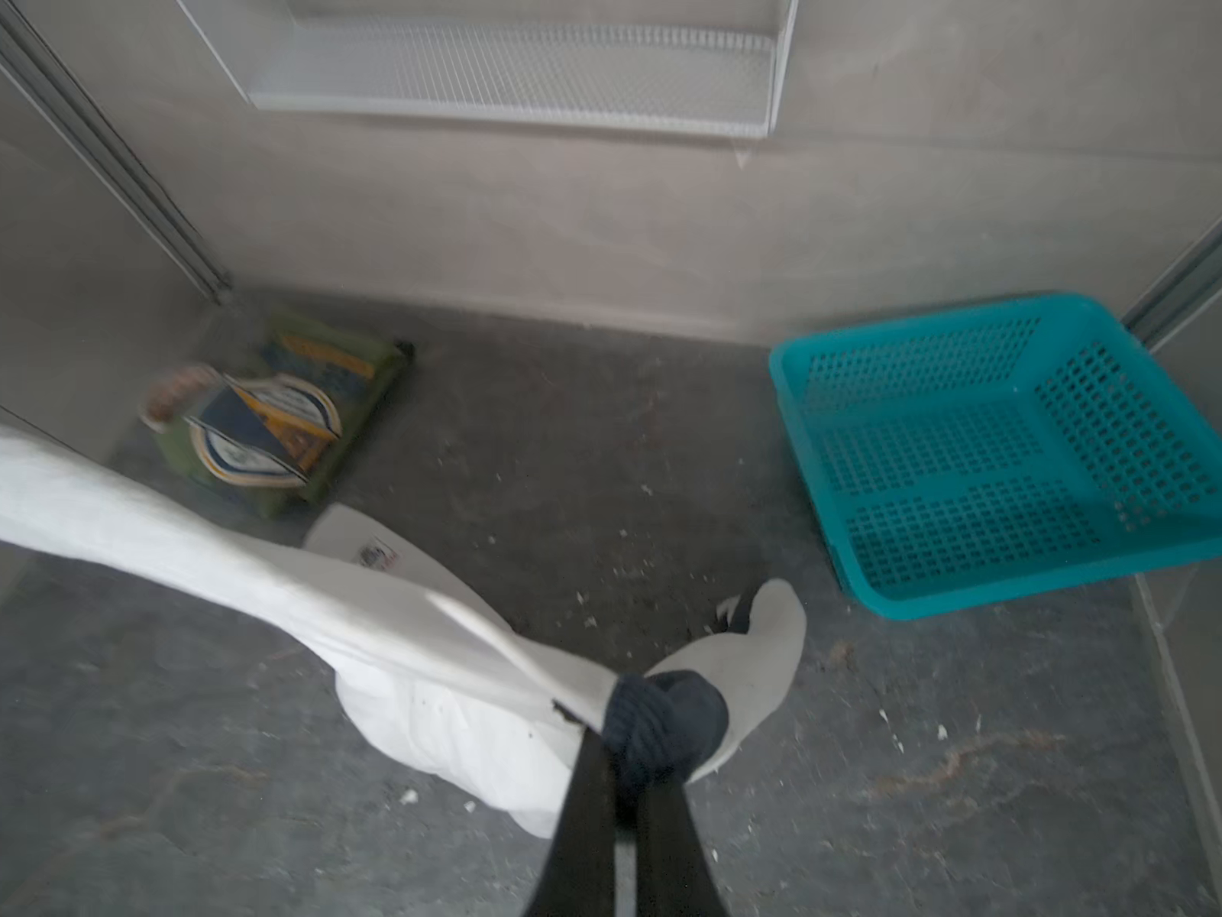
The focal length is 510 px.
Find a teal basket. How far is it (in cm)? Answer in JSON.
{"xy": [1010, 460], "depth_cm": 56.7}
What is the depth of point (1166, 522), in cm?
48.2
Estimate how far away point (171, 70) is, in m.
0.526
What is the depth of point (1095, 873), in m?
0.392
